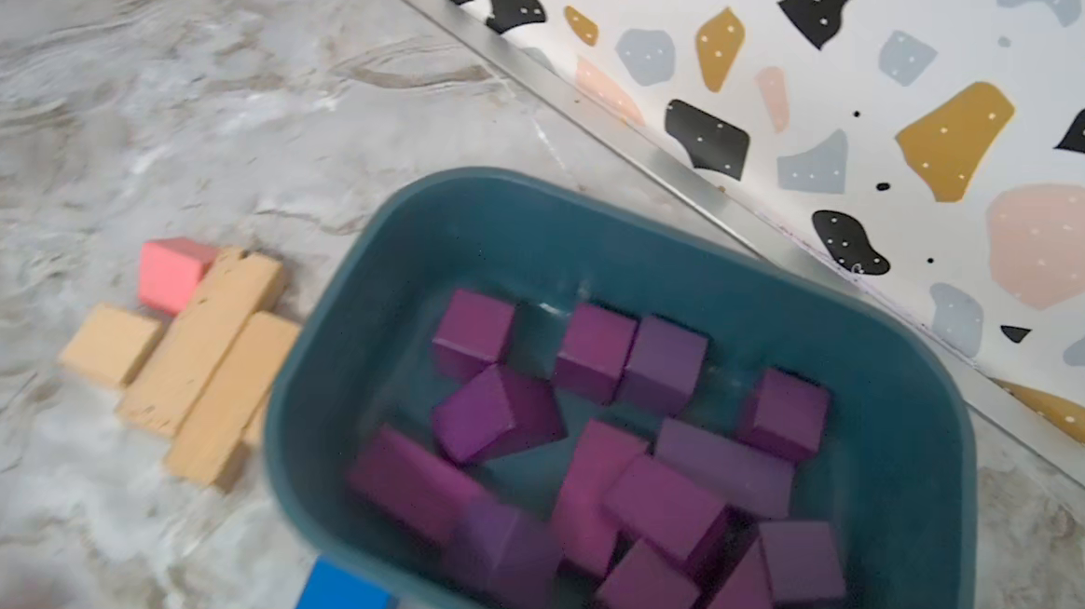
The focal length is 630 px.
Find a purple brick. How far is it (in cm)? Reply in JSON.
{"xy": [746, 475], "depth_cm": 26.9}
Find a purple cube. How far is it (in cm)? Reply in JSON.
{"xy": [666, 358], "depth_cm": 27.4}
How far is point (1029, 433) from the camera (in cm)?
33.5
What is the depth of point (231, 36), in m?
0.374
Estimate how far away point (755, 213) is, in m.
0.385
